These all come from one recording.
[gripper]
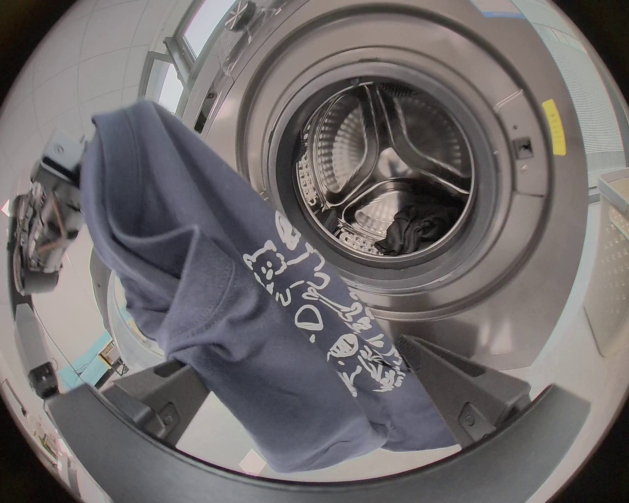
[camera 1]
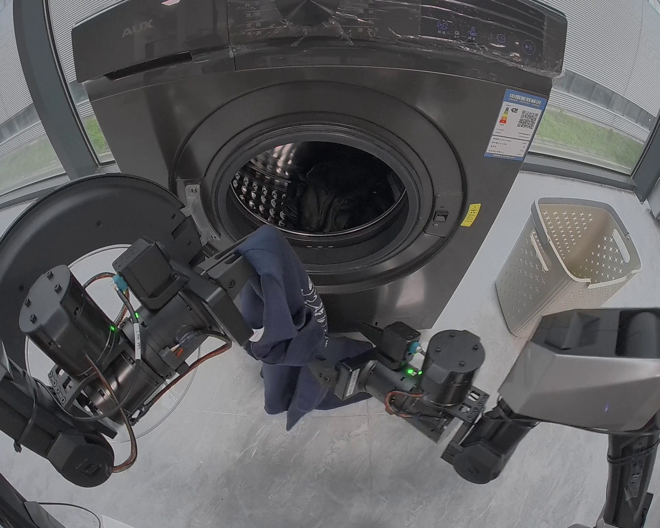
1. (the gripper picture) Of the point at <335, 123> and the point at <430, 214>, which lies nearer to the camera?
The point at <430, 214>.
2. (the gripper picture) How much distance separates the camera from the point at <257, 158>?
26.4 cm.
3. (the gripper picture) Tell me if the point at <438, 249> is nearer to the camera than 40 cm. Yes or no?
Yes.
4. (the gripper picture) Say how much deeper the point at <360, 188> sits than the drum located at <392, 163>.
9.6 cm.
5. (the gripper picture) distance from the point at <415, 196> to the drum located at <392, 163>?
10.9 cm.
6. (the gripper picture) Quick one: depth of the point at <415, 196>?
40.9 cm.
